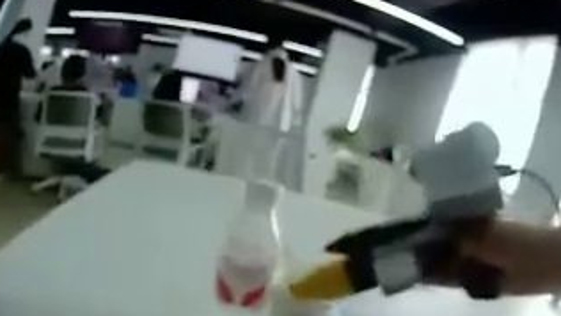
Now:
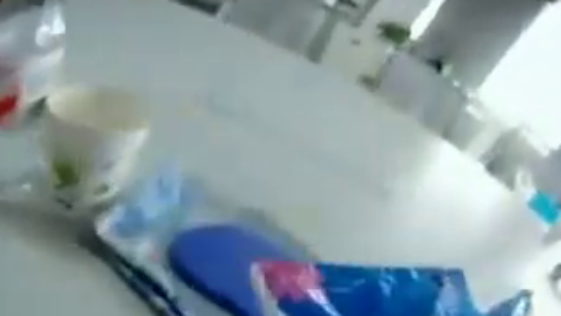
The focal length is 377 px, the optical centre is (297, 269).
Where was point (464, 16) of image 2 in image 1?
[393, 95]
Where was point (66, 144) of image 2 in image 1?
[300, 312]
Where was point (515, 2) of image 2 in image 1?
[434, 65]
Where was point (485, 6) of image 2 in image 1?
[409, 78]
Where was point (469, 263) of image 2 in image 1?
[495, 315]
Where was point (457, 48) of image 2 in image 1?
[397, 130]
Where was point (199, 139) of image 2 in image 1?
hidden
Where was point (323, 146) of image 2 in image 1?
hidden
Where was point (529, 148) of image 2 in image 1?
hidden
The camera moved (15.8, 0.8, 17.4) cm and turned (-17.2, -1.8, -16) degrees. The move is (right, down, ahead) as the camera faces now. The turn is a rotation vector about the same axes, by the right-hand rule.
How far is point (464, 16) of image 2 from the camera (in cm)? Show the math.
In image 1: (393, 95)
Lens distortion: too large to triangulate
Depth: about 417.6 cm
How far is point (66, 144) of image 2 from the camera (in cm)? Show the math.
In image 1: (300, 312)
Lens distortion: too large to triangulate
Depth: about 18.4 cm
